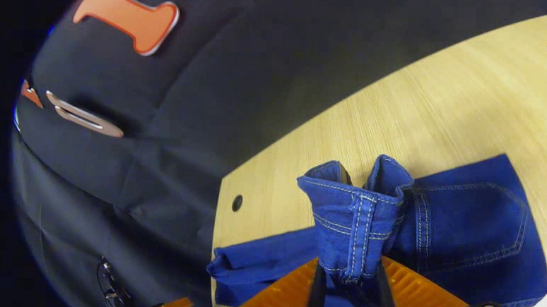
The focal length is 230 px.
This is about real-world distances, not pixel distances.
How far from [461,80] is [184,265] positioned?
114.0 centimetres

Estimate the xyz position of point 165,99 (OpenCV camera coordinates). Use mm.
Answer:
(-233, -126, 422)

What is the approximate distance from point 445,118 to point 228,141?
49.2 centimetres

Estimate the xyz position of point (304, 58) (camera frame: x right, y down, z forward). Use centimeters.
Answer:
(4.2, -18.4, 35.1)

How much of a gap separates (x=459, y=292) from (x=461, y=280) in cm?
1.5

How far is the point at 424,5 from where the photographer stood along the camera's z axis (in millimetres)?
221

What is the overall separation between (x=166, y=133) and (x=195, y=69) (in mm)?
240

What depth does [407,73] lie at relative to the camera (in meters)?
0.361

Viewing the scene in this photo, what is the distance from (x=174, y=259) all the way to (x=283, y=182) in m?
0.704

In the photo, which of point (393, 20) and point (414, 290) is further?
point (393, 20)

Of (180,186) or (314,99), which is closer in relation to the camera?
(314,99)

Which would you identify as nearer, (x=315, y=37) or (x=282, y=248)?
(x=315, y=37)

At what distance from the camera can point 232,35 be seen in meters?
0.305

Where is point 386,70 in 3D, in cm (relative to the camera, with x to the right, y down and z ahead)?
(20.5, -18.9, 36.8)

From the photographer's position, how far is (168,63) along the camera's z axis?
0.339 metres

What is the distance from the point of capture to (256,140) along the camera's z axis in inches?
23.08

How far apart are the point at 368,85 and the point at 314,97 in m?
0.116

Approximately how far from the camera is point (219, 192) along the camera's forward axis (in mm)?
800

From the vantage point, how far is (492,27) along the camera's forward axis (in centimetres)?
21.1

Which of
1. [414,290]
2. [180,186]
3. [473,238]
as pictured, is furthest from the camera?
[180,186]

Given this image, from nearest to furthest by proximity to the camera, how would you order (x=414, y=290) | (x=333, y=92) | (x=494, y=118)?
(x=414, y=290) → (x=494, y=118) → (x=333, y=92)

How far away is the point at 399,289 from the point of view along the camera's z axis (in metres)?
0.078

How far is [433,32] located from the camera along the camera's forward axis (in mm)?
267
